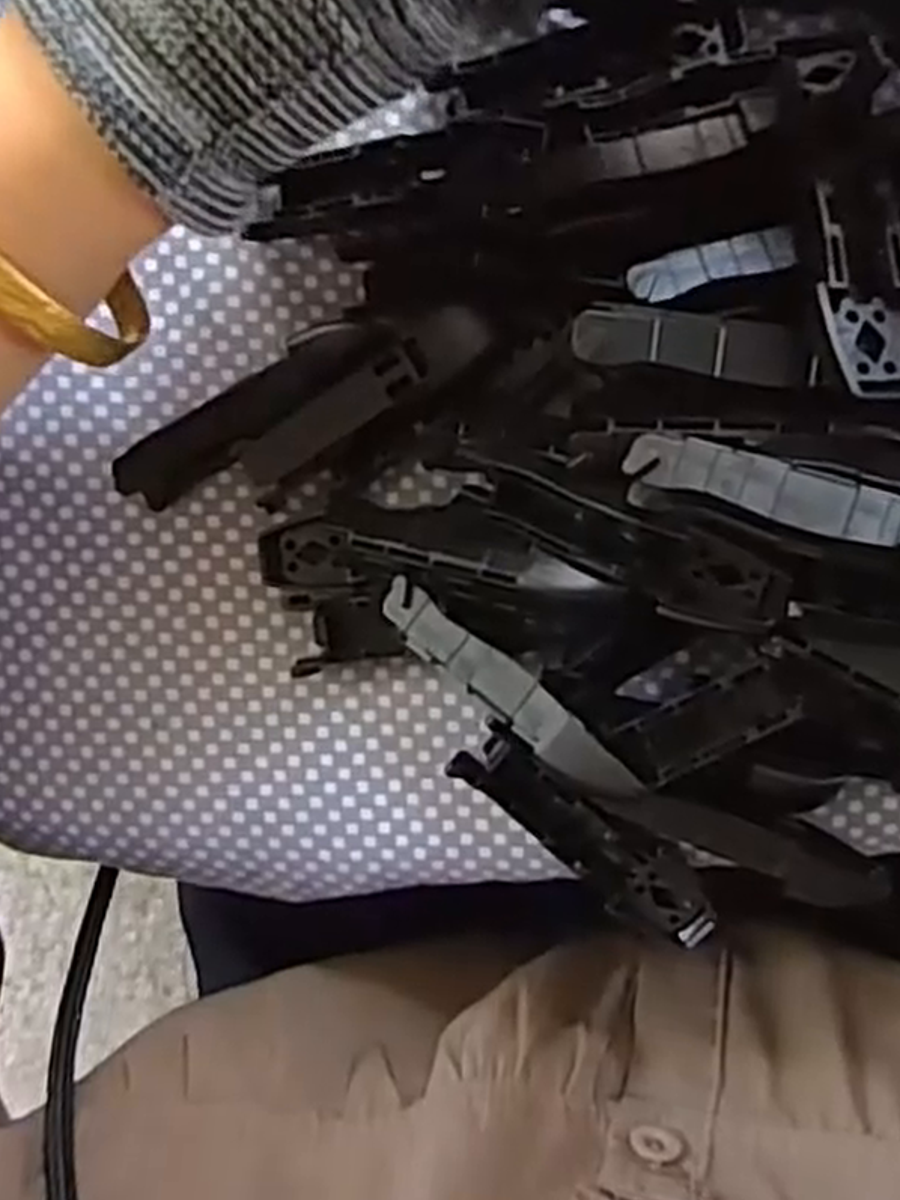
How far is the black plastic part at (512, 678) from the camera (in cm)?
24.2
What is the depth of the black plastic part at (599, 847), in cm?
27.0
